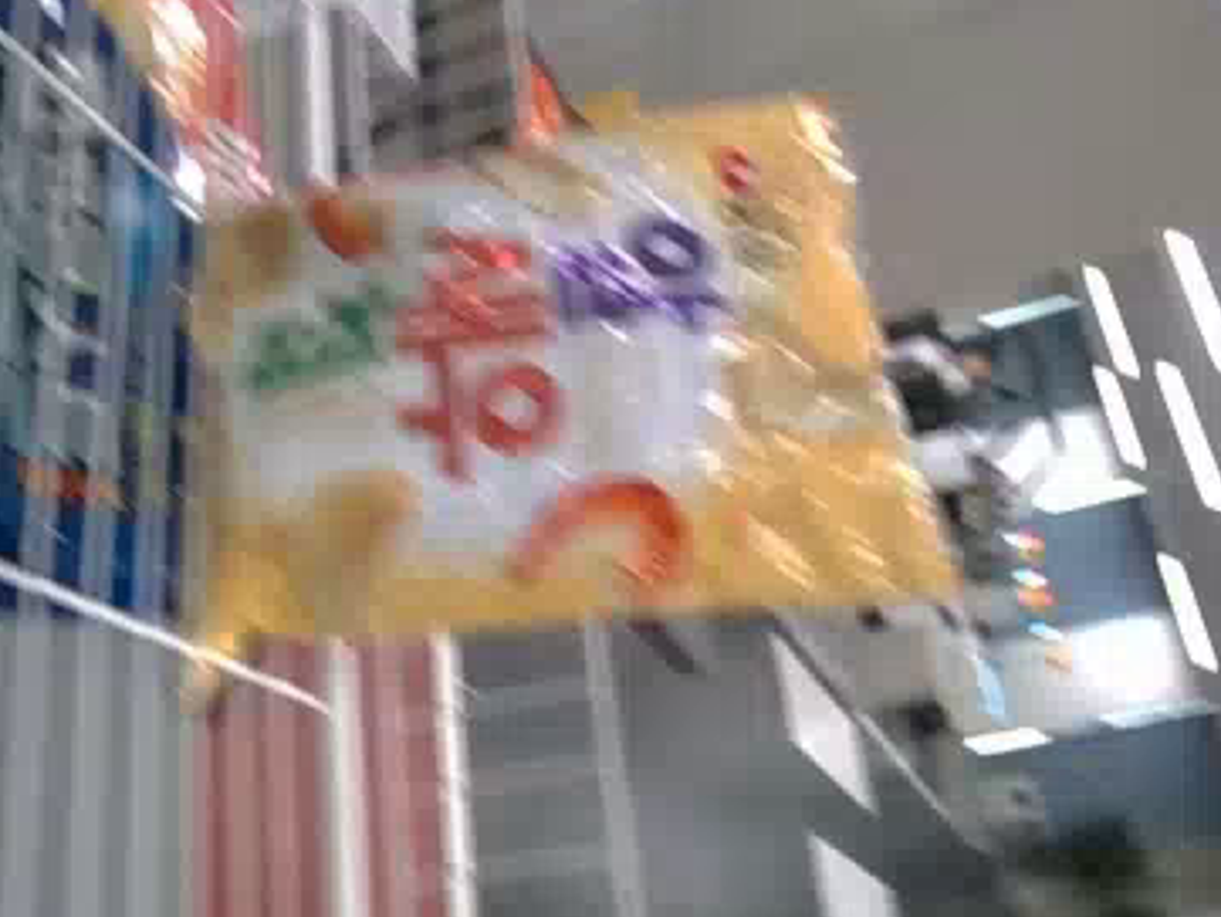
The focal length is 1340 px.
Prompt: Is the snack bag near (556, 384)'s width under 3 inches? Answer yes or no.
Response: No

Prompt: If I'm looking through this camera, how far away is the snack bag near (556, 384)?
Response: It's 0.394 metres away.

